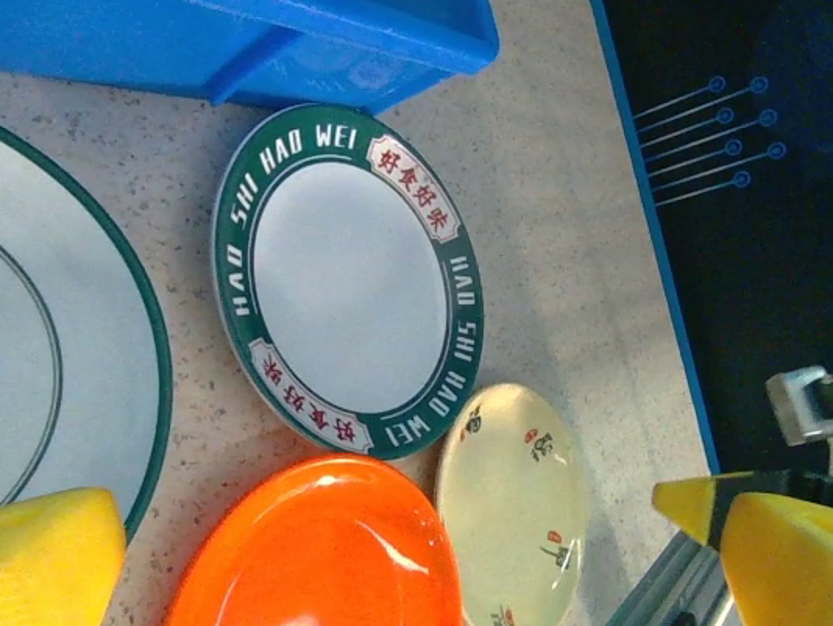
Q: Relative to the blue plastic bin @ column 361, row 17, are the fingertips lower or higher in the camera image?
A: Lower.
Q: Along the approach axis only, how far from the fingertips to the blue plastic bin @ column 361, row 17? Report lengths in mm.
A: 166 millimeters.
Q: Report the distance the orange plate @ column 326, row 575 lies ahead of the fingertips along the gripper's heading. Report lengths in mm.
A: 114 millimeters.
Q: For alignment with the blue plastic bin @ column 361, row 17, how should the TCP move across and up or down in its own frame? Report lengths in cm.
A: Left: 2 centimeters and up: 7 centimeters.
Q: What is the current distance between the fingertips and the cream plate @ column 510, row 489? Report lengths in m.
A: 0.31 meters.
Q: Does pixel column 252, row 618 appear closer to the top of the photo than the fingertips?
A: No.
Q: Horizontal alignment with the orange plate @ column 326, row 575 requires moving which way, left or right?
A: Left.
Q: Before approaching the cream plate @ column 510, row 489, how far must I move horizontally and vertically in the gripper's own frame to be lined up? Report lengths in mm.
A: Right: 58 millimeters and down: 209 millimeters.
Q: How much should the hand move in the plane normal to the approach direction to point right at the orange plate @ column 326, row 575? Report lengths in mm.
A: Left: 41 millimeters and down: 155 millimeters.
